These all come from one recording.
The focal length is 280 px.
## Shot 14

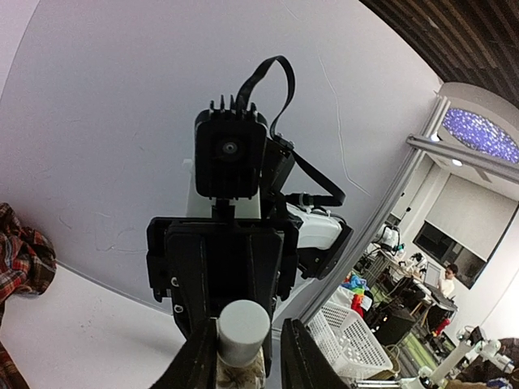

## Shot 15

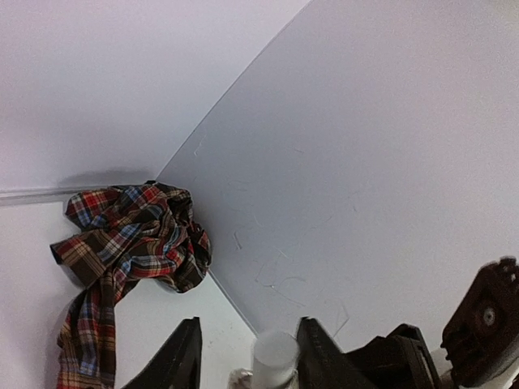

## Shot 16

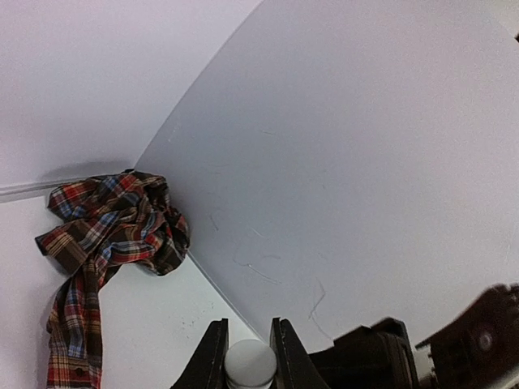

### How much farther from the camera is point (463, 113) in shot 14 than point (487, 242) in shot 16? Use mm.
1709 mm

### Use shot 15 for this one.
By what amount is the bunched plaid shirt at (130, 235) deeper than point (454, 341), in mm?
389 mm

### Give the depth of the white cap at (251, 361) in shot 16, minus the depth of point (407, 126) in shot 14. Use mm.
-585 mm

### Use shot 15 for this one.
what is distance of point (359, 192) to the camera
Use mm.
543 mm

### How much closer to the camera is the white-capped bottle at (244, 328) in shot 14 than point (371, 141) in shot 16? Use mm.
451 mm

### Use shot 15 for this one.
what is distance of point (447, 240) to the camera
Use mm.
457 mm

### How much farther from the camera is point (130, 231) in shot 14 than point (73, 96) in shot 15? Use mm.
242 mm

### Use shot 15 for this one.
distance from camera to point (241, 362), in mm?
541 mm

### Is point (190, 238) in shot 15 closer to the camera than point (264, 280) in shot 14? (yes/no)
No

